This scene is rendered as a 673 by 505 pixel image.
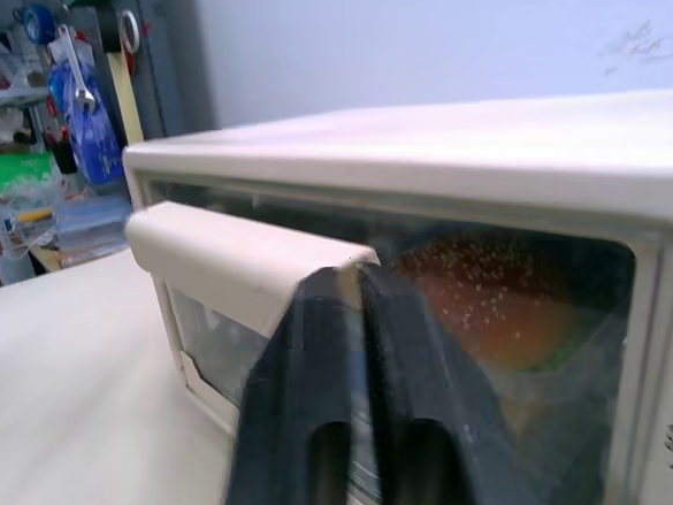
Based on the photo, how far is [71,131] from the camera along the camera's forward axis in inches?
41.73

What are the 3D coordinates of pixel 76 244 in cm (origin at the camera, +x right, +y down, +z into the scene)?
(-59.2, -1.8, 100.9)

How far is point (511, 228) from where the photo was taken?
129 mm

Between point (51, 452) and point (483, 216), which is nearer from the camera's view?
point (483, 216)

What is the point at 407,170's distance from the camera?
0.449 feet

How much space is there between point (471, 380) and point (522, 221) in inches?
2.51

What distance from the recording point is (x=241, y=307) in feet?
0.46

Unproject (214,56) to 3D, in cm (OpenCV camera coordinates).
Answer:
(-24.0, -38.5, 88.3)

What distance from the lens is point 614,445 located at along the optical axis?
11.8 centimetres

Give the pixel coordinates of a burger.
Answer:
(489, 312)

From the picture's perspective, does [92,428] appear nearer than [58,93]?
Yes

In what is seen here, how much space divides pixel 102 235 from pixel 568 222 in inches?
43.17

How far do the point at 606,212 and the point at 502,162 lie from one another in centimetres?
2.7

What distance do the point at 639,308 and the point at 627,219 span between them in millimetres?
23

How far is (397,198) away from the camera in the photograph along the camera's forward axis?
0.474 feet

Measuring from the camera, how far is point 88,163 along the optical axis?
1.07 meters

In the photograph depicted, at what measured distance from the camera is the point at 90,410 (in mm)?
346

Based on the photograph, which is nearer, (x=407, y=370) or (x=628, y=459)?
(x=407, y=370)
